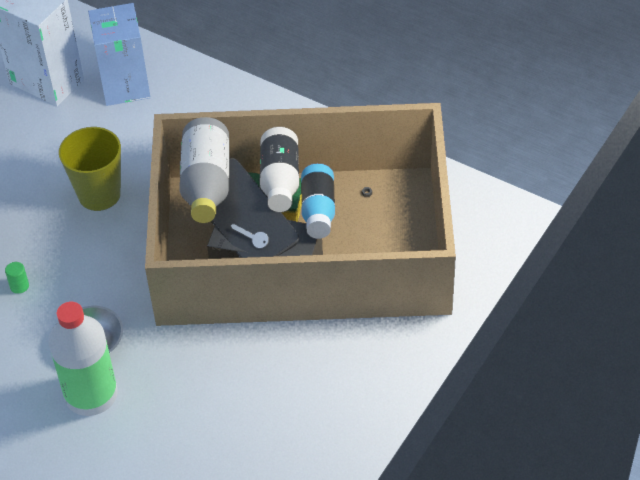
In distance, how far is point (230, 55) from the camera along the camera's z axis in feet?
11.617

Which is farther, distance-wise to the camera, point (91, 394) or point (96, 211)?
point (96, 211)

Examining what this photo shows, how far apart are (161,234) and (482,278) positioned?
420mm

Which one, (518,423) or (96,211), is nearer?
(518,423)

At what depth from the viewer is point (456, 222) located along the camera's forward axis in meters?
2.087

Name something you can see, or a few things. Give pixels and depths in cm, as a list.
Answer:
- cup (93, 166): 213.4 cm

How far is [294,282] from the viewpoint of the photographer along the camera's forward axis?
75.99 inches

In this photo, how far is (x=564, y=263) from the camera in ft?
4.740

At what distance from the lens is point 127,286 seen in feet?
6.679

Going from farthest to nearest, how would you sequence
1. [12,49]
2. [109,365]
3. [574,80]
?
[574,80], [12,49], [109,365]

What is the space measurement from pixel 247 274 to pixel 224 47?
1717mm

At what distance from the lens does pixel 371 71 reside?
3.495 m

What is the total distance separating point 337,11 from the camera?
11.883 feet

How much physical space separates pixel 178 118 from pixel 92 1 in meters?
1.697

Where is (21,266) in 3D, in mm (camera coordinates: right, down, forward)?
(-386, 34, 2013)

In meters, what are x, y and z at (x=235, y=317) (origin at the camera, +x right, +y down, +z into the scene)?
(-0.108, 0.099, 1.984)

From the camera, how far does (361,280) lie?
1.930 meters

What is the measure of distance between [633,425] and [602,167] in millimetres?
925
